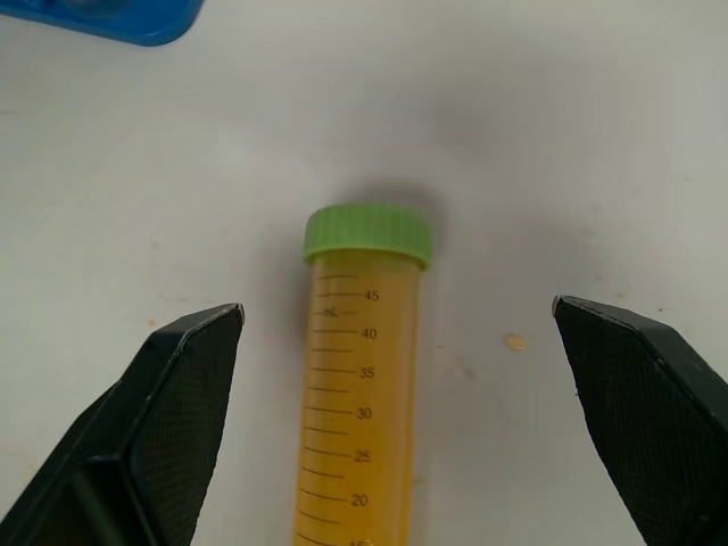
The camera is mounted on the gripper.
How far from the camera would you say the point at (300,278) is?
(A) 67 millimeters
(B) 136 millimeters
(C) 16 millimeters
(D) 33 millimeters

B

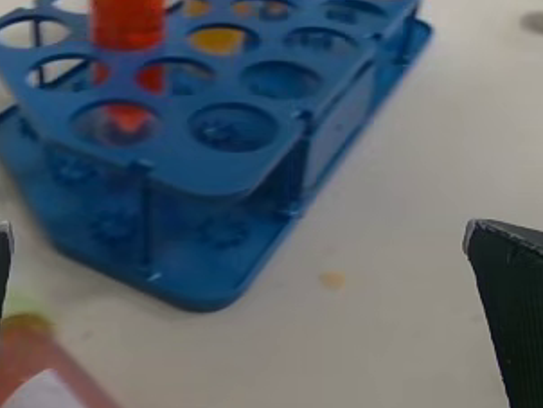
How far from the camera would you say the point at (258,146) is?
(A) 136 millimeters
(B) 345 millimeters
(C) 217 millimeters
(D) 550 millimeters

C

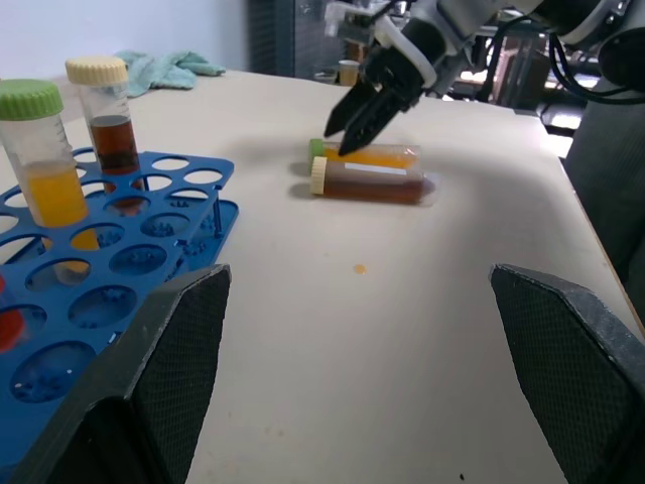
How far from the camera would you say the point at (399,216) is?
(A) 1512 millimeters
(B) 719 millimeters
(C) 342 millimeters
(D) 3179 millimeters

C

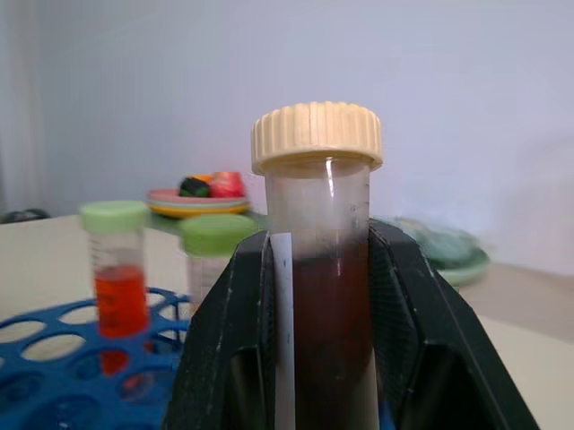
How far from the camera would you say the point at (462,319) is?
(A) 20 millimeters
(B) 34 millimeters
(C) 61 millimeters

C

